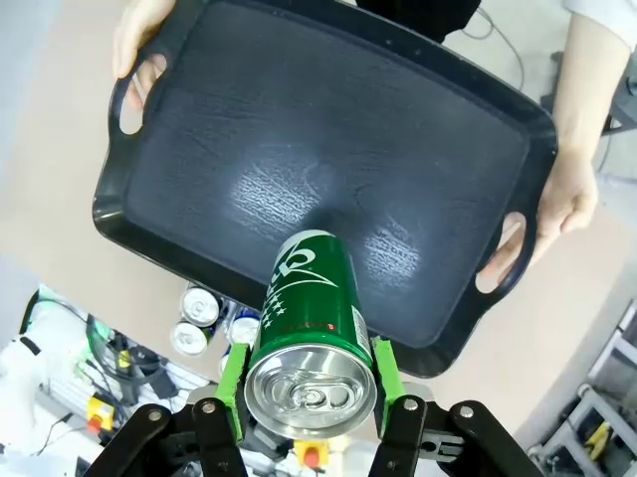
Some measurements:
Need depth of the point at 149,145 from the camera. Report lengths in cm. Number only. 32.6
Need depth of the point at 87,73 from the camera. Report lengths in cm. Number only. 47.8
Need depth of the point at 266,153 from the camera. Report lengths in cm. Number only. 32.3
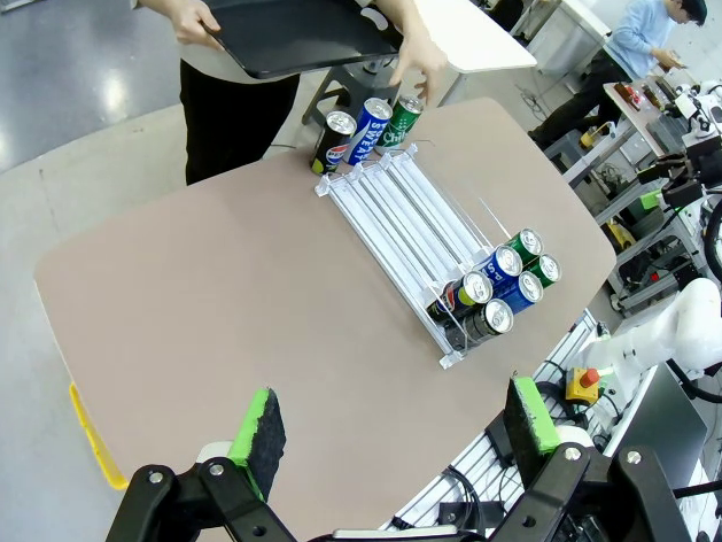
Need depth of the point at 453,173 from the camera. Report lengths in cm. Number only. 87.1
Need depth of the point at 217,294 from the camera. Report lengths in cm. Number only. 57.4
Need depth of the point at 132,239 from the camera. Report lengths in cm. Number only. 55.7
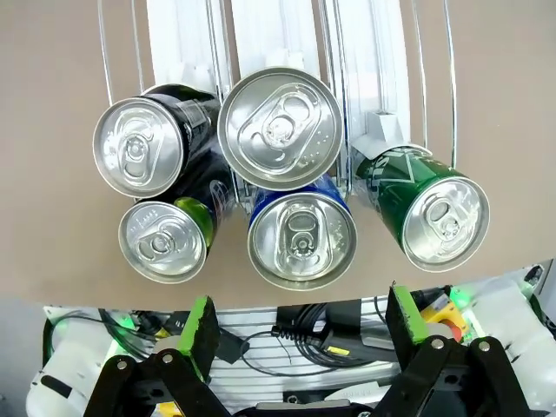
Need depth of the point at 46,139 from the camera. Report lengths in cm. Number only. 26.3
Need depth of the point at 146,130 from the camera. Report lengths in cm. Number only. 14.1
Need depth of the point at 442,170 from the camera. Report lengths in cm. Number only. 14.1
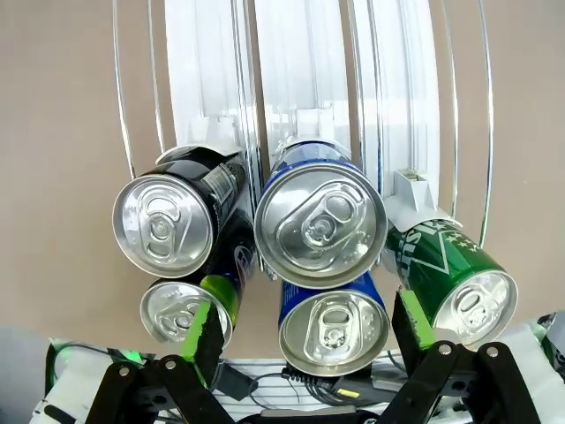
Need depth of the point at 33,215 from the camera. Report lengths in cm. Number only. 28.1
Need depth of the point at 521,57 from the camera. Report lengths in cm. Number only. 21.0
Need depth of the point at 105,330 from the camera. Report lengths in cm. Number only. 32.7
